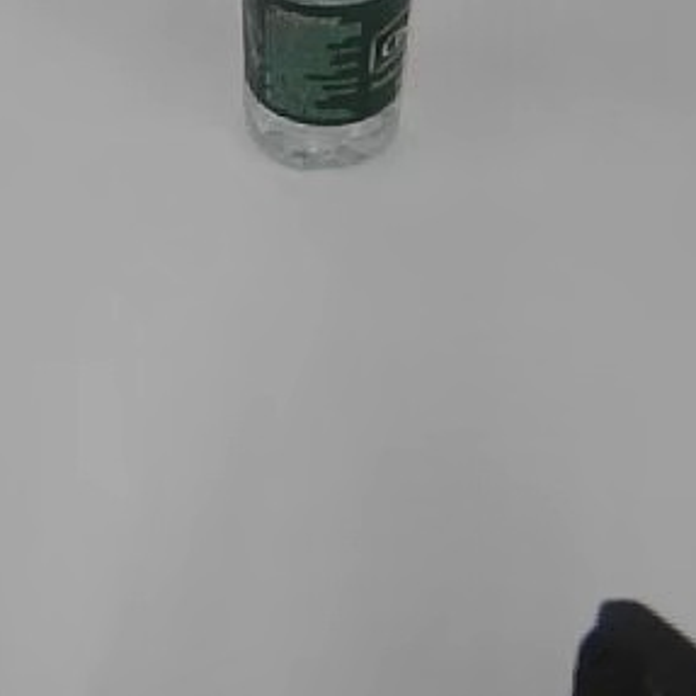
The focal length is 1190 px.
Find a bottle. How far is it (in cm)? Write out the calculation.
Pixel: (331, 30)
Edges: (241, 12), (411, 12)
Apparent size = 411 - 241 = 170 px
Physical size ~ 5.7 cm
Depth = focal length * physical size / apparent size = 1190 * 5.7 / 170 = 39.9 cm
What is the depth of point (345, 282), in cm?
41.9
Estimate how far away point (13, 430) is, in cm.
39.0
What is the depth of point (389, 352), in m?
0.403
